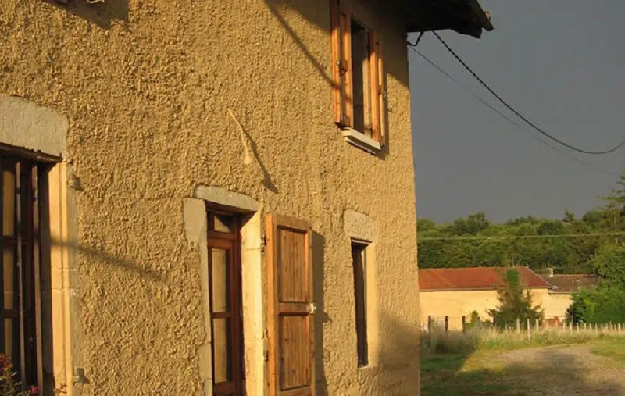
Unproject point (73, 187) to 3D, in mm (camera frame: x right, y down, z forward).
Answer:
(-1309, -56, 5164)

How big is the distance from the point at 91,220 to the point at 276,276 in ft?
7.45

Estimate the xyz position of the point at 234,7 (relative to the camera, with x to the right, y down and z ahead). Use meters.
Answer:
(-0.60, -1.46, 7.22)

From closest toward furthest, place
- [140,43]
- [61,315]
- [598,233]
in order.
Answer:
[61,315] < [140,43] < [598,233]

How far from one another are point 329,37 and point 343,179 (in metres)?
1.38

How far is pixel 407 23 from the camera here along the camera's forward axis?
11.8 m

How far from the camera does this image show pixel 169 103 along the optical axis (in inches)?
243

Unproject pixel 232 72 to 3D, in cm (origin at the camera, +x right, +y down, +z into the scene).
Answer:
(-60, -95, 710)

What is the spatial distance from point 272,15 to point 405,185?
3.54 m

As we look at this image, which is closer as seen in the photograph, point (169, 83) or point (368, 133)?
point (169, 83)

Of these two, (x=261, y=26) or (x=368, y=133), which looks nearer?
(x=261, y=26)

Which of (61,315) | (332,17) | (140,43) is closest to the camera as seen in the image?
(61,315)

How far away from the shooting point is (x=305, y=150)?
325 inches

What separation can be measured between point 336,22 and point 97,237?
14.8 ft

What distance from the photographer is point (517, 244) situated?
7969 centimetres

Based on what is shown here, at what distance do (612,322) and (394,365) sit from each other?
35.8 metres

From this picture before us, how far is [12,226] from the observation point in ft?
16.1

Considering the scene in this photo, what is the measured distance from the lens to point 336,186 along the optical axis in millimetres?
8852

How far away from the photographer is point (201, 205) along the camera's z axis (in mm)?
6457

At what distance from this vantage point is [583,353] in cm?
2444

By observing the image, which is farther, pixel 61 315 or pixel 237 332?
pixel 237 332

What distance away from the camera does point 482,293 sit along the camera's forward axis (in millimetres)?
59031

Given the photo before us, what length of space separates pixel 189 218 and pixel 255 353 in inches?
57.0
